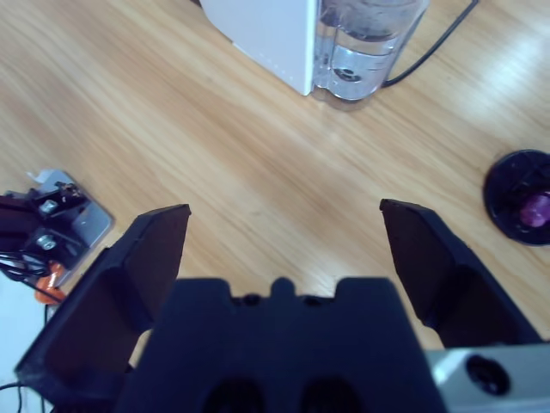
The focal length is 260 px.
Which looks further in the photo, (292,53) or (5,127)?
(5,127)

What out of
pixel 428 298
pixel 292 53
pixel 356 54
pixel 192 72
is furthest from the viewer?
pixel 192 72

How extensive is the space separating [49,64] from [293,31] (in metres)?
0.371

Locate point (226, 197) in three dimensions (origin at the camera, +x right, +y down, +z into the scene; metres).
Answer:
(-0.068, -0.026, 0.313)

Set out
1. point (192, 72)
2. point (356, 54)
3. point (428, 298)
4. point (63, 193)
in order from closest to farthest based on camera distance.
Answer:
point (428, 298)
point (356, 54)
point (63, 193)
point (192, 72)

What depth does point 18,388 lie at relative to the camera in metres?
0.300

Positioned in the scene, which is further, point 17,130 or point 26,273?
point 17,130

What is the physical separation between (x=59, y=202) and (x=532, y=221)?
513 mm

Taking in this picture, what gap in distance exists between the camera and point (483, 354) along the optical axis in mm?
47

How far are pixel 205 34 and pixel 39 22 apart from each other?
276 millimetres

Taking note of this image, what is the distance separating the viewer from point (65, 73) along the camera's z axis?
0.351 metres

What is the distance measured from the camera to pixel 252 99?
1.072 ft

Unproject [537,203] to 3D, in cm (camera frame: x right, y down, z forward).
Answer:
(25.4, -1.5, 24.8)

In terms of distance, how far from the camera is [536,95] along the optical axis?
0.302 meters

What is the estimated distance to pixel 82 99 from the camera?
13.51 inches

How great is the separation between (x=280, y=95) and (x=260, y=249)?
0.195m

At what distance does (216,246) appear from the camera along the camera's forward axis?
0.306 meters

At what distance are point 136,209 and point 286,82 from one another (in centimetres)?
24.6

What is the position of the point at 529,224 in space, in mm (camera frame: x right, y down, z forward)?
(254, 6, 256)

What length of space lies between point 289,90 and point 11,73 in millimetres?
420

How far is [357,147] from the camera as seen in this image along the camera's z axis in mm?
310

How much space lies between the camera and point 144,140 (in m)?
0.329

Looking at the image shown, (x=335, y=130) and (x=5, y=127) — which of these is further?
(x=5, y=127)
